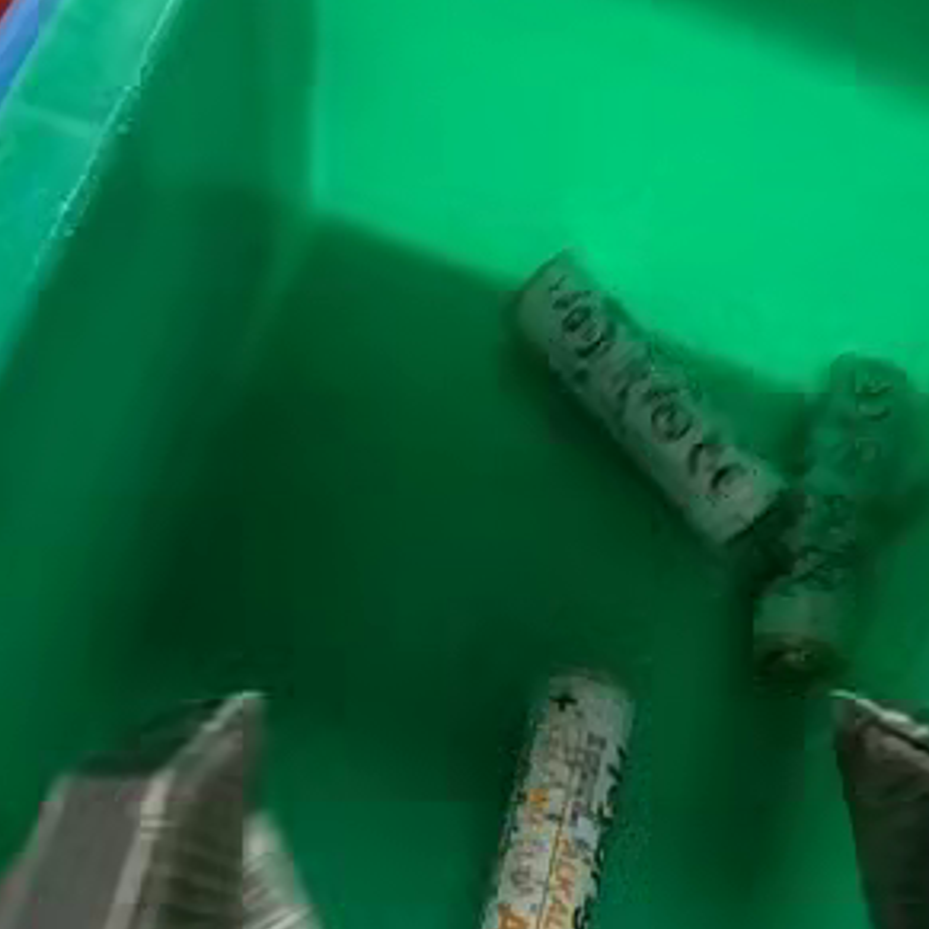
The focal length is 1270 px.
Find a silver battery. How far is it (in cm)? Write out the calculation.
Pixel: (633, 391)
Endpoints: (531, 282), (756, 522)
Size in the image = √((756 − 531)² + (522 − 282)²) = 329 px
Actual size ≈ 5.0 cm
Distance from the camera = focal length × actual size ÷ size in the image = 1270 × 5.0 ÷ 329 = 19.3 cm
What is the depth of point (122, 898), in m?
0.07
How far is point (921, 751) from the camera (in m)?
0.09
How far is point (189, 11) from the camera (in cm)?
12.1
